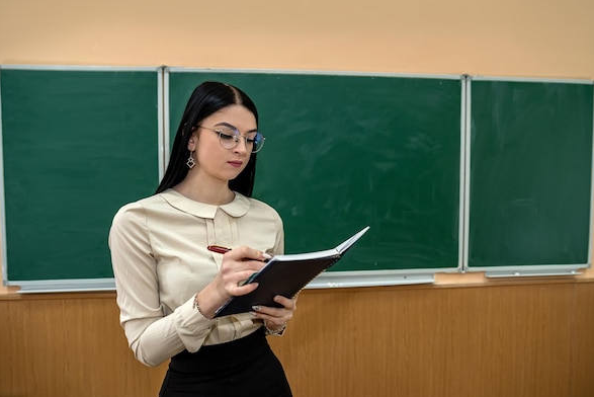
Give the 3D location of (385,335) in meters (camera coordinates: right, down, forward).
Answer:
(0.50, 0.79, 2.28)

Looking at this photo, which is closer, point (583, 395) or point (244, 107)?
point (244, 107)

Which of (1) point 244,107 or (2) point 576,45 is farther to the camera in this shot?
(2) point 576,45

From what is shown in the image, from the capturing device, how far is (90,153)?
206 cm

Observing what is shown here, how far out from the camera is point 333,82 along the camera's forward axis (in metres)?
2.20

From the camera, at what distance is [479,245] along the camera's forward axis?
234 centimetres

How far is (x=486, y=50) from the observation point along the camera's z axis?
2.33 meters

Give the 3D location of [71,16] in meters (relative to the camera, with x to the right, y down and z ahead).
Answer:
(-1.15, -0.93, 2.05)

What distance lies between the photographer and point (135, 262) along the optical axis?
1015 mm

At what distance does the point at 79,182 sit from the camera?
2.06 m

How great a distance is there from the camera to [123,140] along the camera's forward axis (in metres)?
2.08

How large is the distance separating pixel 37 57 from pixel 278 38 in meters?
1.24

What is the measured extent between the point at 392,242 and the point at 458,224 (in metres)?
0.41

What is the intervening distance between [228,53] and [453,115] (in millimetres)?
1316

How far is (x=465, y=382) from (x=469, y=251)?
78 cm

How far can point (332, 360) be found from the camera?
2.25 meters

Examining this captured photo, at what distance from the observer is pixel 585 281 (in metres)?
2.43

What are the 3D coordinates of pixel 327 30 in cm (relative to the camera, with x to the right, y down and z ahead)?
(17, -92, 220)

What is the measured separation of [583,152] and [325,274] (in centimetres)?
172

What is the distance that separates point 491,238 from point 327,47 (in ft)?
4.78

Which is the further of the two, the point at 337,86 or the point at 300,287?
the point at 337,86
